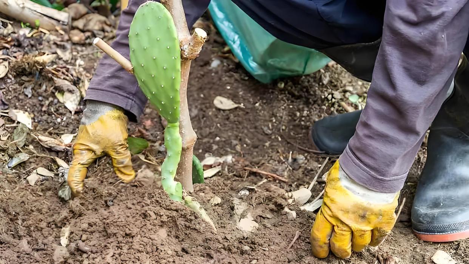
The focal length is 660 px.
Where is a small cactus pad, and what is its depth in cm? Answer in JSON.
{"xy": [172, 162], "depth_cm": 102.3}
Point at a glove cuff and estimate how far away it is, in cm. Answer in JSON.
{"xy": [364, 190], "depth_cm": 98.2}
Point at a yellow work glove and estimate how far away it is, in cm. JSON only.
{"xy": [351, 217], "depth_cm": 98.9}
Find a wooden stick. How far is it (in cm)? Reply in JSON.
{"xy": [267, 174], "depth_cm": 129.0}
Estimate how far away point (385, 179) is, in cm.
96.9
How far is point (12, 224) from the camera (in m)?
1.042
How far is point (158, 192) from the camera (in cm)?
106.6
